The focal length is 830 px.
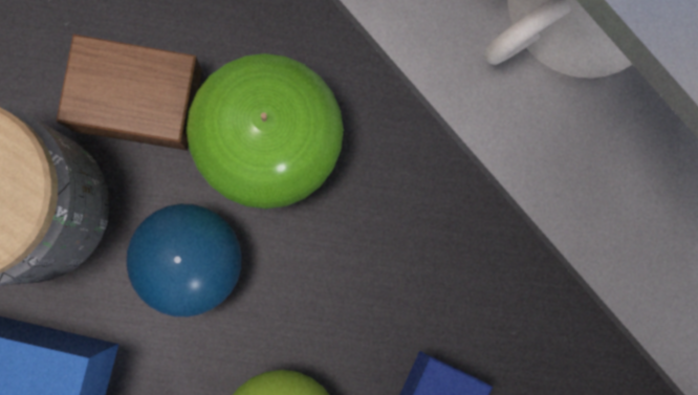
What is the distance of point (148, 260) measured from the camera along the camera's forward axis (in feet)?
1.278

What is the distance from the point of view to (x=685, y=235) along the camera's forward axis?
0.454m

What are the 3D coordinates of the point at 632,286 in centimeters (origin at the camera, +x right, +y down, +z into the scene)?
(15.3, 4.8, 44.9)

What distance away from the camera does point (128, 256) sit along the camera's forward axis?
1.319ft

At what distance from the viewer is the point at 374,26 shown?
44.9 cm

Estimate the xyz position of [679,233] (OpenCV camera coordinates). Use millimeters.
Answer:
(180, 19, 454)

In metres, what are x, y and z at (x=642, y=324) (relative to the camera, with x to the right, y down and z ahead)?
(0.158, 0.068, 0.448)

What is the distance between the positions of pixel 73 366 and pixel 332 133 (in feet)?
0.522

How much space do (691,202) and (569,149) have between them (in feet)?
0.240

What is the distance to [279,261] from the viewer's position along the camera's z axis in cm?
44.7

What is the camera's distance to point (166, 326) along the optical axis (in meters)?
0.440

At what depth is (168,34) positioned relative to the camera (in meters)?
0.452

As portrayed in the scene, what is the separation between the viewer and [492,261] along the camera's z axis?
45.7 centimetres

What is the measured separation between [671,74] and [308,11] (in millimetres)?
262

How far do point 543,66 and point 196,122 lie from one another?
192 mm

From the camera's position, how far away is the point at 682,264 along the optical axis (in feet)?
1.484

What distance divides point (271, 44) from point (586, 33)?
0.167 meters

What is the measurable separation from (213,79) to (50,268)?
0.384 feet
